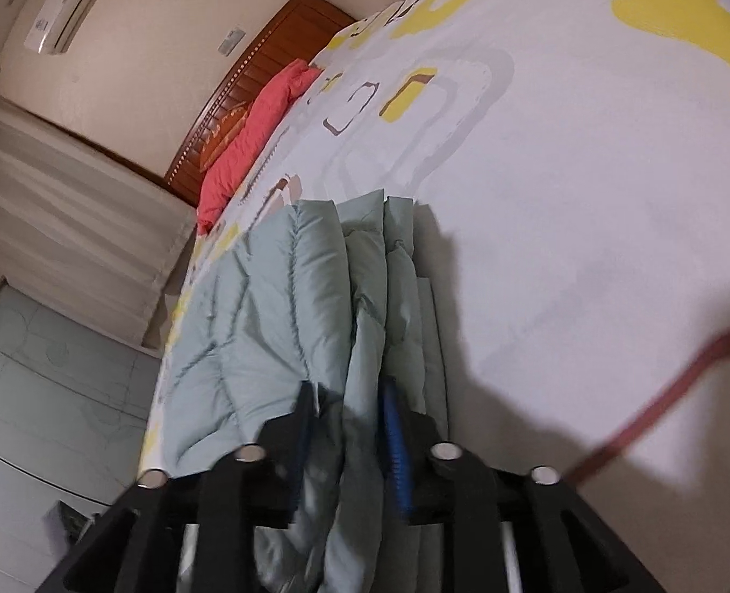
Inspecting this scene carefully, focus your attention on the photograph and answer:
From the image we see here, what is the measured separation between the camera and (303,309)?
5.23 inches

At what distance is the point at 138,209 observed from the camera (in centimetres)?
160.8

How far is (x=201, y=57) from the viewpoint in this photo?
4.194 feet

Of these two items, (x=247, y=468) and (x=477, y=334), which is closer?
(x=247, y=468)

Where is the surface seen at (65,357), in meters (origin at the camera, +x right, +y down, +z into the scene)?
(-2.166, 0.414, 1.652)

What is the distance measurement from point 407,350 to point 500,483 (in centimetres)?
7.2

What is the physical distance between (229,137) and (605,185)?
1.47 meters

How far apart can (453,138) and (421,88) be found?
0.13 meters

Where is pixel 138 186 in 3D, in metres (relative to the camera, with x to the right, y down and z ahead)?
(-1.262, -0.636, 1.482)

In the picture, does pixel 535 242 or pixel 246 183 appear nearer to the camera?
pixel 535 242

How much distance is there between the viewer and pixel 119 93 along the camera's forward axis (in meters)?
1.22

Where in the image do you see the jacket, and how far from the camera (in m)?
(290,301), 0.142 m

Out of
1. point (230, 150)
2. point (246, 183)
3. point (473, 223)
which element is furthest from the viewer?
point (230, 150)

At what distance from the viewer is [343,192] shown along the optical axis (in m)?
0.32

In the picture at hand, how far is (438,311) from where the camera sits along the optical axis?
6.51 inches

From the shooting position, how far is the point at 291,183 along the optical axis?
51.3 centimetres

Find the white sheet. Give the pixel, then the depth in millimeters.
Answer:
(585, 189), 122 millimeters

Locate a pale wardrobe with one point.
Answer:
(22, 405)

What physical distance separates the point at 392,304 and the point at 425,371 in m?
0.03

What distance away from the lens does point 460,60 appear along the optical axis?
25.7 cm
